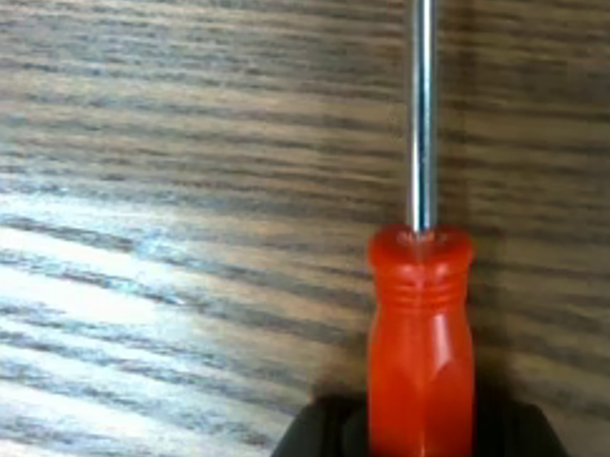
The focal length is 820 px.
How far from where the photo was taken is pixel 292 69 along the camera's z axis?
8.2cm

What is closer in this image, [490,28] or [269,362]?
[490,28]

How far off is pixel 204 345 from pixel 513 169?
0.041 meters

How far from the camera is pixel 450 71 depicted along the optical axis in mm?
79

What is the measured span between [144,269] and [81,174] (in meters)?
0.013

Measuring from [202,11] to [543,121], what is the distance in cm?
3.6

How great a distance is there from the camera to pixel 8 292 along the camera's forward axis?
0.322ft

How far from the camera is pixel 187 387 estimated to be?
10.1 cm

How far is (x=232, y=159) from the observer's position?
0.087m

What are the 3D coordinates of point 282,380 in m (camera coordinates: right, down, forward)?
(-0.002, 0.018, 0.099)

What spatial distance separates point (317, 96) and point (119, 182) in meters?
0.024

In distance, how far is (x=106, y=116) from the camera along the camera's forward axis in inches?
3.43

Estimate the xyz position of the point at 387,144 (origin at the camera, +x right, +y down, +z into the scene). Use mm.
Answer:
(9, -9, 84)

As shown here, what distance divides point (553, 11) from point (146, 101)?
42 millimetres

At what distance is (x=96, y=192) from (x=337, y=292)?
2.8cm

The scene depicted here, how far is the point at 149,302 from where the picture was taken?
0.316 feet

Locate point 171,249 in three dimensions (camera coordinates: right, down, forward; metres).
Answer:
(-0.014, 0.002, 0.093)

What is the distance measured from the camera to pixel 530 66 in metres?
0.077

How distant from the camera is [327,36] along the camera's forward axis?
0.080 metres
